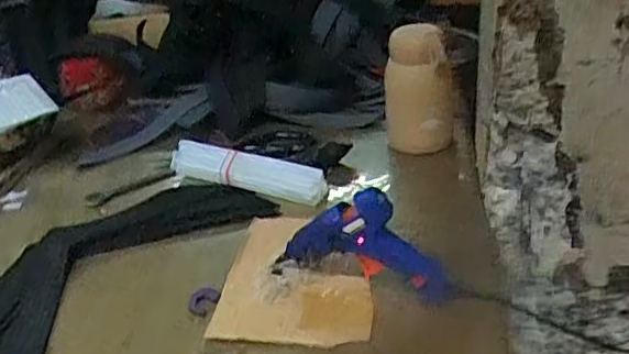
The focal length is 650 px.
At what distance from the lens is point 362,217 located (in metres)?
0.497

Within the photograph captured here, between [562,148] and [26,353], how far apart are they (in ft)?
1.498

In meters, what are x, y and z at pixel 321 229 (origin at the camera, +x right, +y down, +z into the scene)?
(0.006, 0.042, 0.519)

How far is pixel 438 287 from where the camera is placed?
1.673 ft

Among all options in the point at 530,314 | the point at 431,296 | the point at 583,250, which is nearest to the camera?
the point at 431,296

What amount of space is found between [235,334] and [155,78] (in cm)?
49.6

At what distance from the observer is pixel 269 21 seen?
1.029 metres

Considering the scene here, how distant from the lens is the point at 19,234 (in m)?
0.692

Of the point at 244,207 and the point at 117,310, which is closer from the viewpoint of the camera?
the point at 117,310

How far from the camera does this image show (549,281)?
0.605 meters

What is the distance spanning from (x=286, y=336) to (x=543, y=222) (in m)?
0.260

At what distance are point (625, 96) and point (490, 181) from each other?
17.3cm

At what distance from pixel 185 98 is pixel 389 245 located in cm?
45.3

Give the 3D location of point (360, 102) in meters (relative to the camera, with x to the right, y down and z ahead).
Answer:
(0.062, -0.101, 0.883)

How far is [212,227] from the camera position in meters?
0.652

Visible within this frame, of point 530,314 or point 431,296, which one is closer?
point 431,296

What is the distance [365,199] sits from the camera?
0.499 meters

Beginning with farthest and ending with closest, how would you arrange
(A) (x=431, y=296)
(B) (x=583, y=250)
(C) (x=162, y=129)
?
(C) (x=162, y=129) → (B) (x=583, y=250) → (A) (x=431, y=296)

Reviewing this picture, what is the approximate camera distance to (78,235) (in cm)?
63.2

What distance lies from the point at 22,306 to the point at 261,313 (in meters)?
0.207

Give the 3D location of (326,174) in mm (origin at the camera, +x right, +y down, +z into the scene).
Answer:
(13, -3, 713)

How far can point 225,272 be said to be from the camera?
587 mm

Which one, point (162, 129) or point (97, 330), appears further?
point (162, 129)
